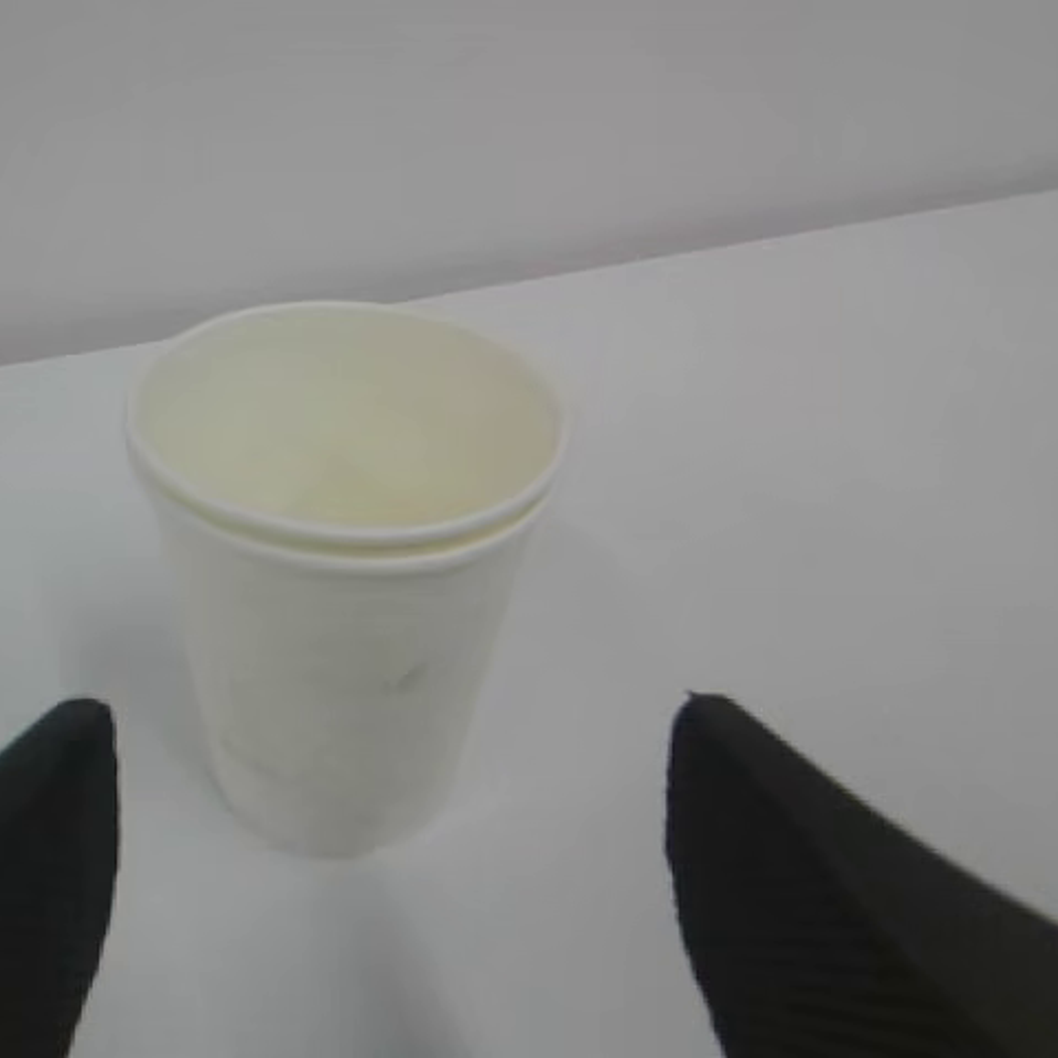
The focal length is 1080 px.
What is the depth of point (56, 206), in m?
0.355
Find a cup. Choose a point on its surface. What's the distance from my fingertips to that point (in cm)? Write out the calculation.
Where the fingertips would meet: at (394, 778), depth ≈ 12.0 cm
Cup: at (342, 461), depth ≈ 21.7 cm
Forward = object depth − fingertip depth = 21.7 − 12.0 = 9.7 cm
Right of the fingertips ≈ -0.9 cm
Down from the fingertips ≈ -3.8 cm
Straight-line distance = √(forward² + right² + down²) = √(9.7² + (-0.9)² + (-3.8)²) = 10.5 cm
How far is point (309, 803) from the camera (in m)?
0.203
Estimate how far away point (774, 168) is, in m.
0.478
